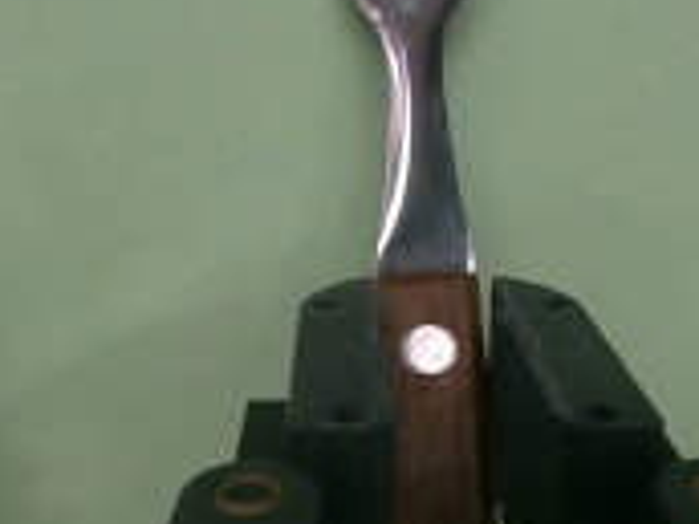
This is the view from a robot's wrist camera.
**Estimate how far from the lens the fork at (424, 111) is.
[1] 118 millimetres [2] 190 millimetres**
1

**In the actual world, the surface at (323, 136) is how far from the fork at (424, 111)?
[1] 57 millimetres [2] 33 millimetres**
2

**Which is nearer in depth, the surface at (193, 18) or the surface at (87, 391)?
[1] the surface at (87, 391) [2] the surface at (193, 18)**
1

